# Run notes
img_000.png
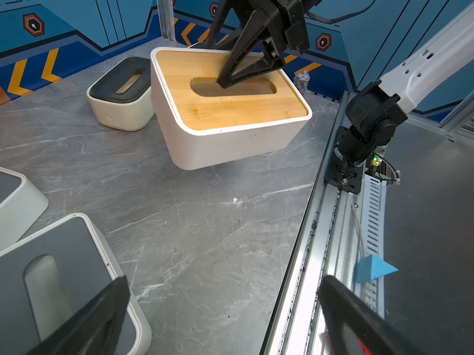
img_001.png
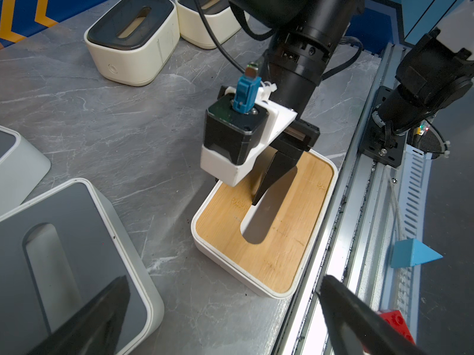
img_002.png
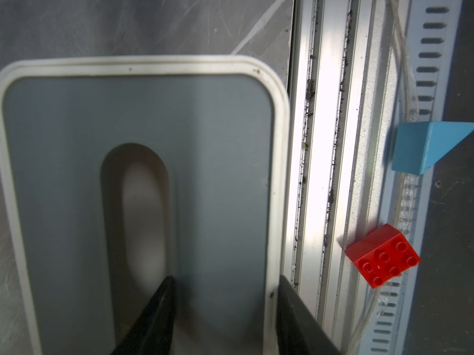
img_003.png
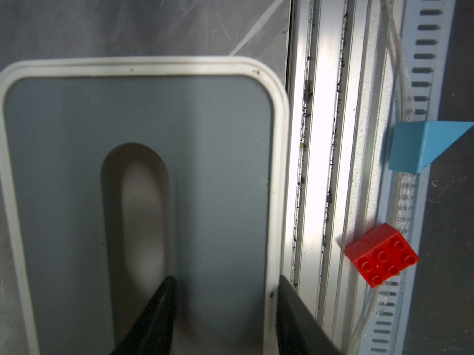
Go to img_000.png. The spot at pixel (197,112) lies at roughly 188mm from the camera.
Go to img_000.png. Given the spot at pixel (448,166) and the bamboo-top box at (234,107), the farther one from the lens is the spot at pixel (448,166).
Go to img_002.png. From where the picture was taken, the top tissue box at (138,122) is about 74mm away.
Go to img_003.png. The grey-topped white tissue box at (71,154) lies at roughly 75mm from the camera.
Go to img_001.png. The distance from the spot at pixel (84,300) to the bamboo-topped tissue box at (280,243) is 192mm.
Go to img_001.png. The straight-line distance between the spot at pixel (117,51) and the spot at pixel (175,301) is 369mm.
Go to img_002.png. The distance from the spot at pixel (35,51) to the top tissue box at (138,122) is 218mm.
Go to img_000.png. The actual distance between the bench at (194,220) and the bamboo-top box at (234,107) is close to 200mm.
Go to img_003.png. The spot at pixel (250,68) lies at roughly 71mm from the camera.
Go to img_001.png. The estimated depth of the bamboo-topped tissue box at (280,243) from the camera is 216mm.
